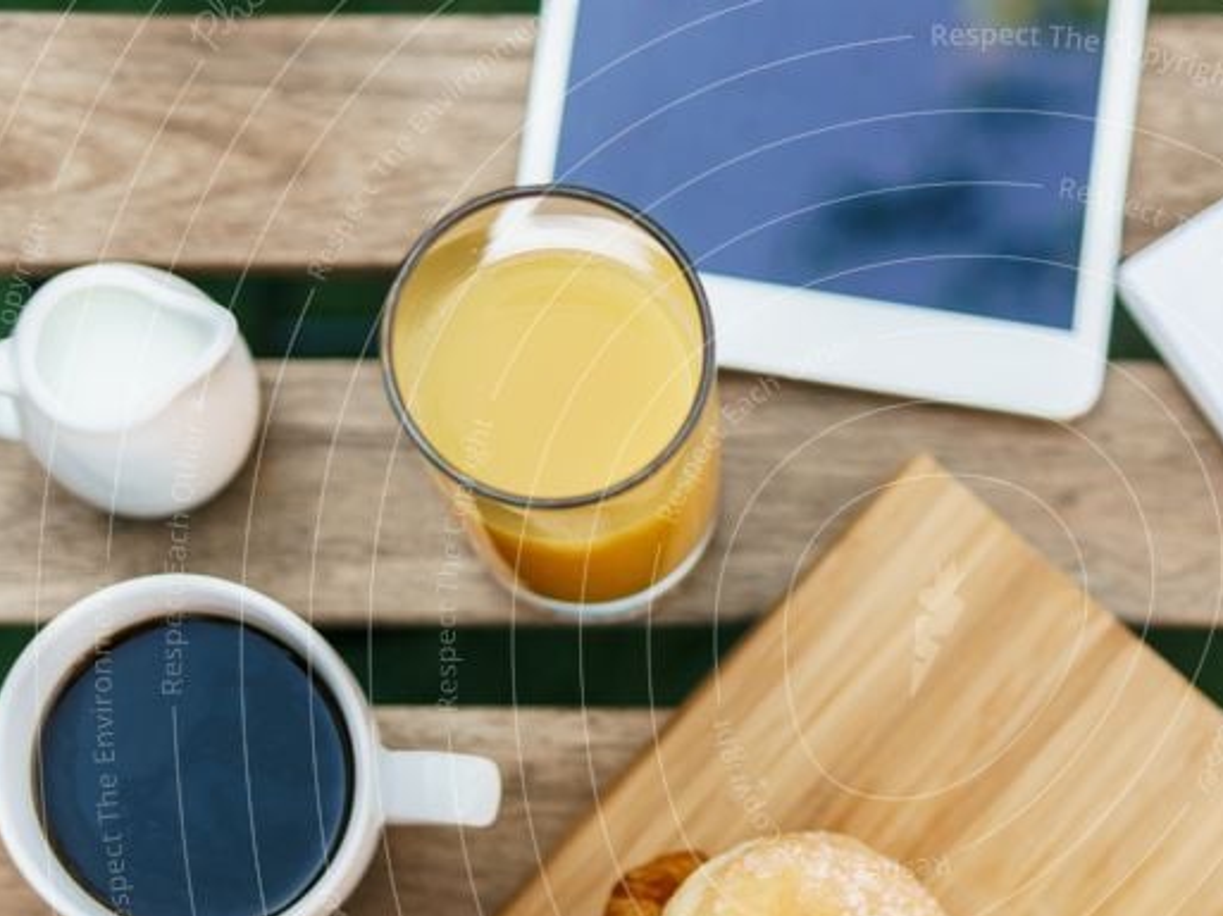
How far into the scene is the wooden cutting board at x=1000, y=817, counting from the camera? 588 mm
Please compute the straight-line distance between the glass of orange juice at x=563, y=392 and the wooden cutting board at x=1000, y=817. 140 mm
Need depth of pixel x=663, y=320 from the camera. 546 mm
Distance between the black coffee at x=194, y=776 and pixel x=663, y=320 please 145 mm
